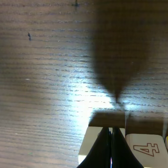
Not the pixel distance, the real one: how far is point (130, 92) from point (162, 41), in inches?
1.6 inches

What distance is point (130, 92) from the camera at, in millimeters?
104 millimeters

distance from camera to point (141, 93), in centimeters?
10.2 centimeters

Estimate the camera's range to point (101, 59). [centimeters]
10.0 centimeters

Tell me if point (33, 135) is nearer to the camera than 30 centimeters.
yes

